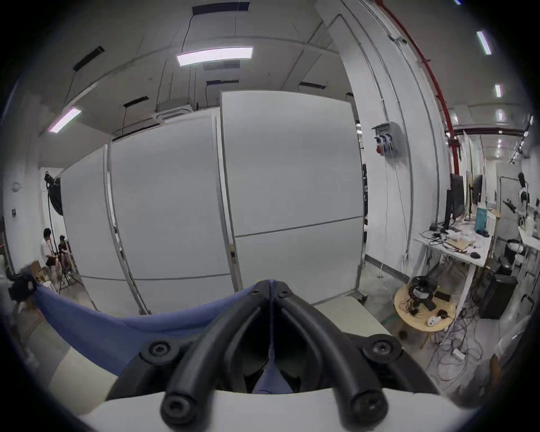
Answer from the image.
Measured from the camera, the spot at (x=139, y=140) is 0.88 m away.
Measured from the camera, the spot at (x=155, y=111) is 2.70 m away.
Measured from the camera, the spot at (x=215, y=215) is 1.10 m away.
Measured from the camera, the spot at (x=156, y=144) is 0.92 m away.
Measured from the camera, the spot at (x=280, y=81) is 4.65 m away.
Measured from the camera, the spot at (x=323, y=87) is 4.99 m away.
